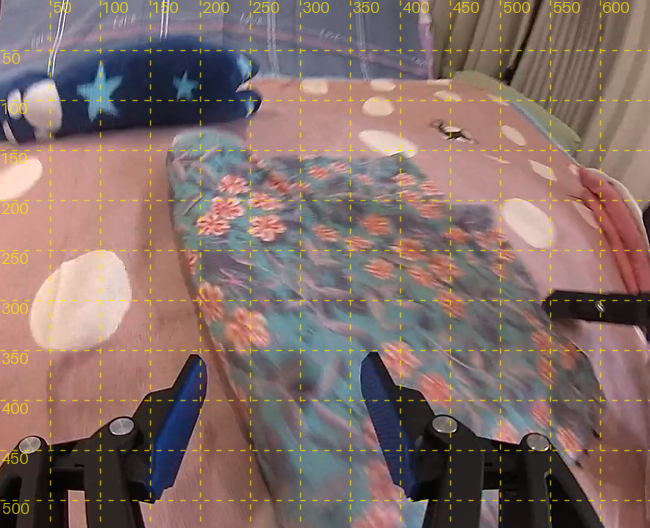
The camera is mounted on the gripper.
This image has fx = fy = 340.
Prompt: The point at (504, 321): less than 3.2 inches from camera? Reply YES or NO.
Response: NO

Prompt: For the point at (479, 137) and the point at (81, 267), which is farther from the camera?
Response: Looks like the point at (479, 137).

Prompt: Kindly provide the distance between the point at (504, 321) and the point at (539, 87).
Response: About 48 inches.

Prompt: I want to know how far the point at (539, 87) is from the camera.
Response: Close to 36 inches.

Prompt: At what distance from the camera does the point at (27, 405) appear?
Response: Roughly 4 inches.

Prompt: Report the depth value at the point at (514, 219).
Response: 12 inches.

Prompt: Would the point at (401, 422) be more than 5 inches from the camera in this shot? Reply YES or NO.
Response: NO

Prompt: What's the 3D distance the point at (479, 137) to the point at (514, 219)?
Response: Around 16 inches, point to point.

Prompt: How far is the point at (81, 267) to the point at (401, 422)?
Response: About 7 inches.

